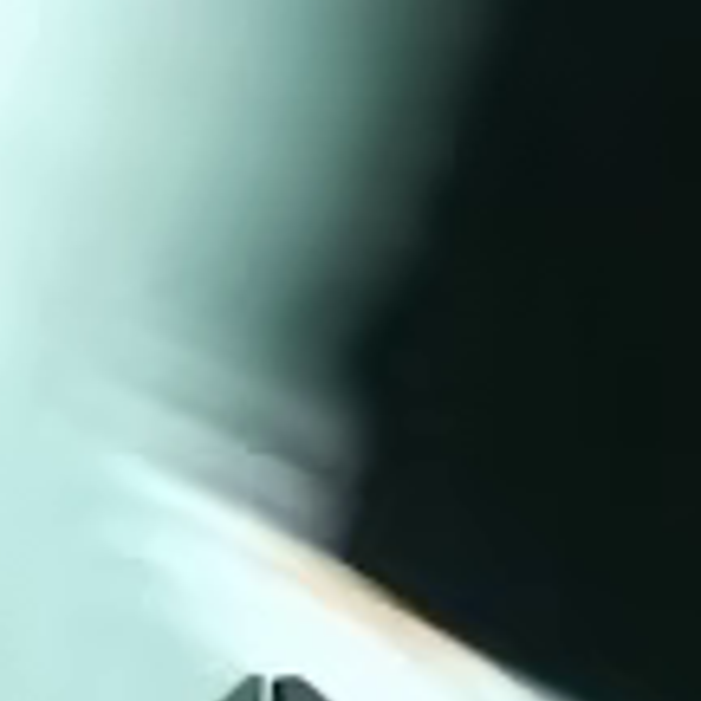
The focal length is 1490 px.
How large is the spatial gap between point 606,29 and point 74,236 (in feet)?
0.535

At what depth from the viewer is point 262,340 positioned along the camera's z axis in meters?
0.433

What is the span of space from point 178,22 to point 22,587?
18.5 cm

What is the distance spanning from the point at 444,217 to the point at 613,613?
0.394 ft

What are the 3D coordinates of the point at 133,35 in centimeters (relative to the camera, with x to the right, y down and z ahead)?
(-6.2, -9.0, 42.6)

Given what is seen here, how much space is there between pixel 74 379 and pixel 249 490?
64 millimetres

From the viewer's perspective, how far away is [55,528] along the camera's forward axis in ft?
1.519

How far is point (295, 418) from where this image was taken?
1.425ft

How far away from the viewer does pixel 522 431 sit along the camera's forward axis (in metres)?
0.416

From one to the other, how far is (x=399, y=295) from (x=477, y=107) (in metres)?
0.055

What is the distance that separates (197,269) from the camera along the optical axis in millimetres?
434

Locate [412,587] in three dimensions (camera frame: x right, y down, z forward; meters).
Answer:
(0.018, 0.069, 0.434)

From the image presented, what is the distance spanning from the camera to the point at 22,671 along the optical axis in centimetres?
47.6

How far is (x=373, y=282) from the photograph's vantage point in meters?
0.420

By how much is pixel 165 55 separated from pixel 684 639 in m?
0.219

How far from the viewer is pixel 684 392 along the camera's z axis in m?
0.402

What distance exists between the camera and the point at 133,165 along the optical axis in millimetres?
433

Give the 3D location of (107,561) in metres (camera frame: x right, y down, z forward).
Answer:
(-0.076, 0.066, 0.461)
